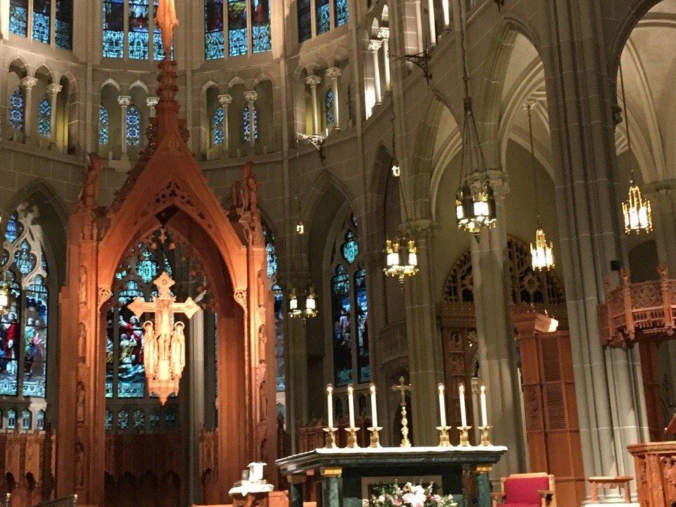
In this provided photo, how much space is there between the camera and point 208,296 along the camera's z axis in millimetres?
23071

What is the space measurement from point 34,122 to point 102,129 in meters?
1.91

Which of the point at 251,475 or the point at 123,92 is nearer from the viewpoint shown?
the point at 251,475

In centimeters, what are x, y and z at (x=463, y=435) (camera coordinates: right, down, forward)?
(123, 179, 1208)

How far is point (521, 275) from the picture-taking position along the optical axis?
26130mm

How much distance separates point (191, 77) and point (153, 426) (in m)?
8.52

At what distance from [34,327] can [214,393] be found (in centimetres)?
430

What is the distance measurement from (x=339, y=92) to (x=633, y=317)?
45.5 ft

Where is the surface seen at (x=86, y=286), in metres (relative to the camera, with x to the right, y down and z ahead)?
(-3.89, 0.50, 18.58)

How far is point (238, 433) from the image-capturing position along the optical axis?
19066 mm

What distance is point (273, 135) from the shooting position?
1137 inches

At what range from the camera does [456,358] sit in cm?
2440

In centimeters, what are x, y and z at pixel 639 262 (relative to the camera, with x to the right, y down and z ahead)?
(660, 18, 2668)

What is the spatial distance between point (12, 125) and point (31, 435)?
7044mm

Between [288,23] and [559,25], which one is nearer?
[559,25]

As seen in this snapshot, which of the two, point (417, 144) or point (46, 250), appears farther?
point (46, 250)

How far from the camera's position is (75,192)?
27.6 metres

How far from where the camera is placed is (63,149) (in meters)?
28.0

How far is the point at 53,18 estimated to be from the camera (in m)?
28.5

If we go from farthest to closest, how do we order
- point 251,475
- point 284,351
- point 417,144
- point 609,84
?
point 284,351 → point 417,144 → point 609,84 → point 251,475

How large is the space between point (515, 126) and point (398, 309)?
4741 mm

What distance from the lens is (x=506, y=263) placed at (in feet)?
67.2

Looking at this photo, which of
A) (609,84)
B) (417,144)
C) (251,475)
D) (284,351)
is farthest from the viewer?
(284,351)
